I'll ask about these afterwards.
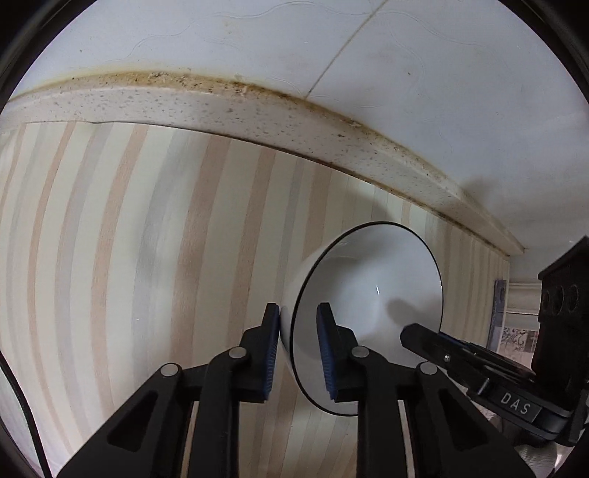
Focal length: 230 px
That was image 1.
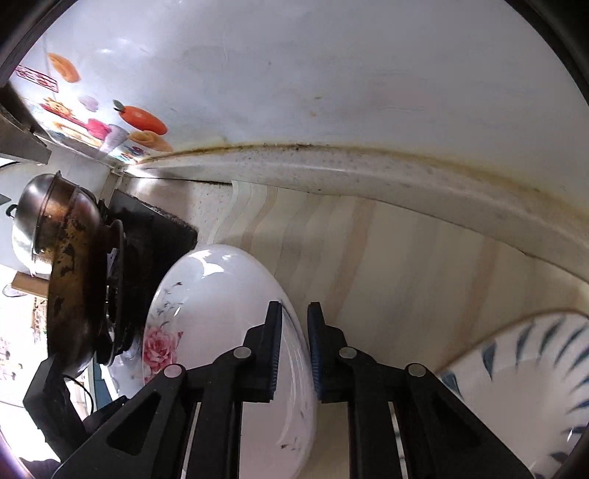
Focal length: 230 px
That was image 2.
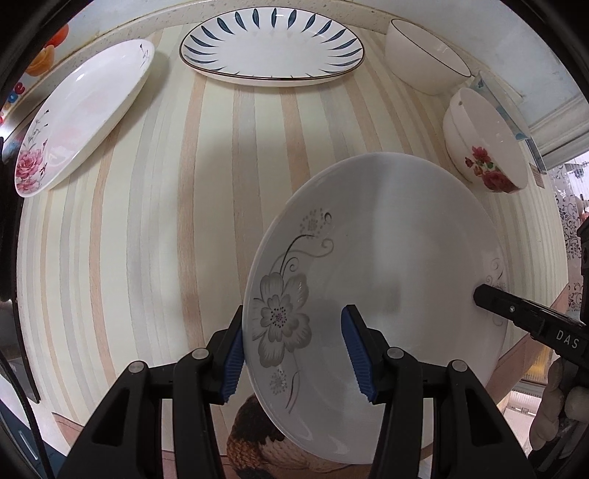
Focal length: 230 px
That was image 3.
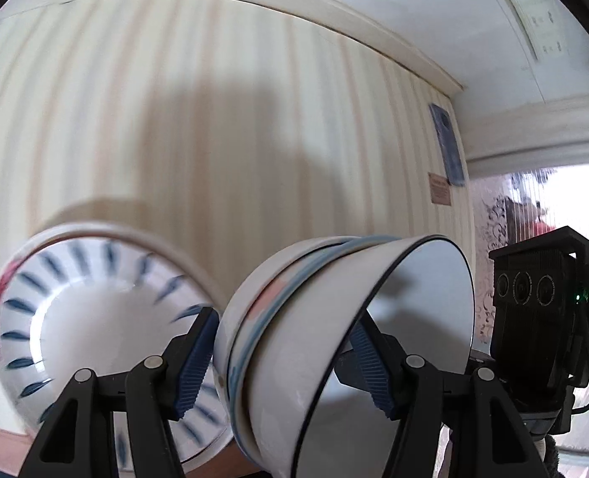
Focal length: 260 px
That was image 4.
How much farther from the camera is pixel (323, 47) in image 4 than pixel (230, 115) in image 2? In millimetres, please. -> 153 mm
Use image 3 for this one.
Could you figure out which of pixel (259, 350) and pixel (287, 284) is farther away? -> Pixel (287, 284)
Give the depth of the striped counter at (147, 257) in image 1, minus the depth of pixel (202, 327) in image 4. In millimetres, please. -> 32 mm
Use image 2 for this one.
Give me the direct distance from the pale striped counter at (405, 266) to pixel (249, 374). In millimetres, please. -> 95 mm
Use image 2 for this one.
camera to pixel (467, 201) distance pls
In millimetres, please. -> 74 mm
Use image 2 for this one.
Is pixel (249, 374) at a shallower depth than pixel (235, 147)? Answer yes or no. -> Yes
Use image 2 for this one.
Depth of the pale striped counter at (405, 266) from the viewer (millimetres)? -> 114 mm
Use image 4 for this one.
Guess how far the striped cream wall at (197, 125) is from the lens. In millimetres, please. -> 182 mm
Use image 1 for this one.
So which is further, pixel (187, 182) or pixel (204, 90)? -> Pixel (187, 182)
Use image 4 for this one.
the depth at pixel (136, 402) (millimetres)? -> 49 mm
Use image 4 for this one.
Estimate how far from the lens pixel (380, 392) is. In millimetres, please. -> 72 mm
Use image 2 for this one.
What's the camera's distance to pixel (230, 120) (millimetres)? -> 108 mm
